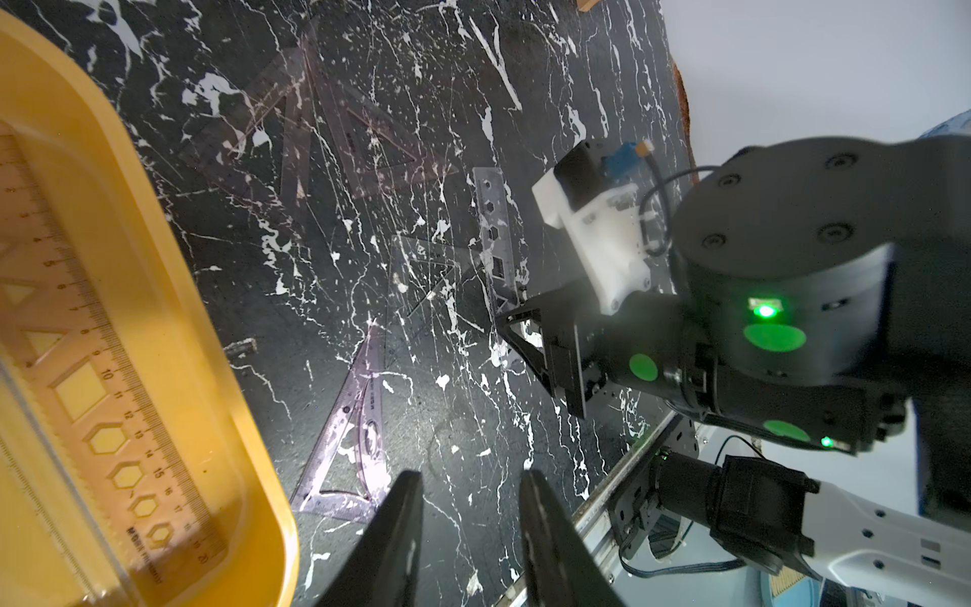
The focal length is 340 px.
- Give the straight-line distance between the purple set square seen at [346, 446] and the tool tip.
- about 15.1 centimetres
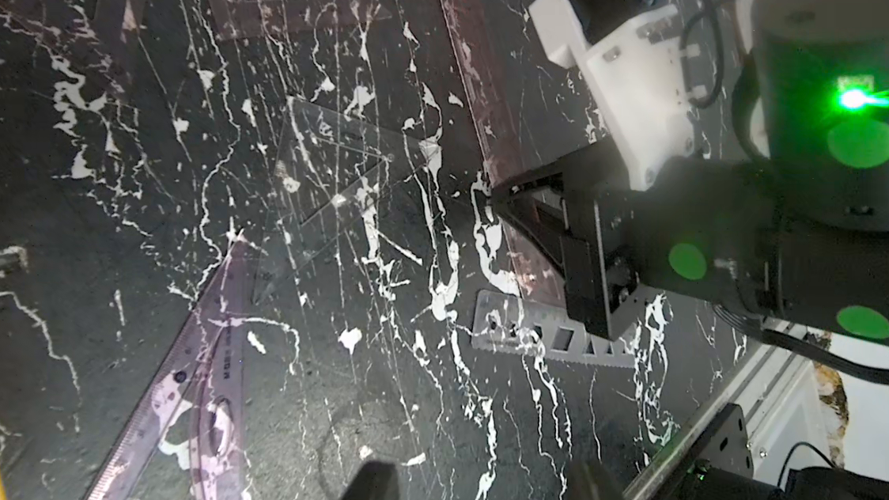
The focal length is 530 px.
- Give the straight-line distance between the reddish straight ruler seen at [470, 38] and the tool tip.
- about 26.1 centimetres
